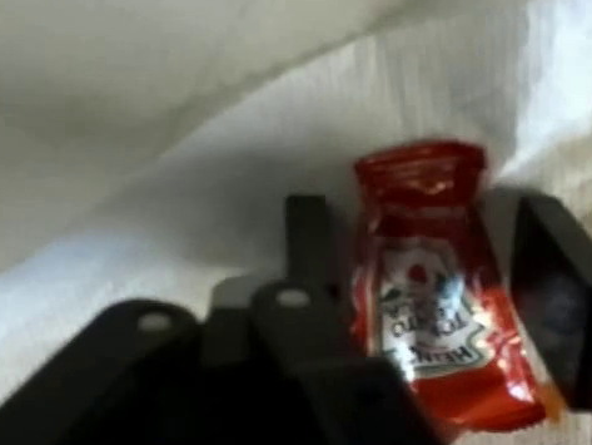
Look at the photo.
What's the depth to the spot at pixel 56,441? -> about 9.6 cm
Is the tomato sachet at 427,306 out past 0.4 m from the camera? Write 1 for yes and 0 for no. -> 0
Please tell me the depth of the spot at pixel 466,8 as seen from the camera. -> about 15.1 cm
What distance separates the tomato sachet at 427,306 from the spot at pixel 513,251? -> about 2.1 cm
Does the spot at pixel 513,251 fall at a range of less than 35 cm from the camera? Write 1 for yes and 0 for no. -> 1
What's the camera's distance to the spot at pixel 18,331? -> about 18.6 cm
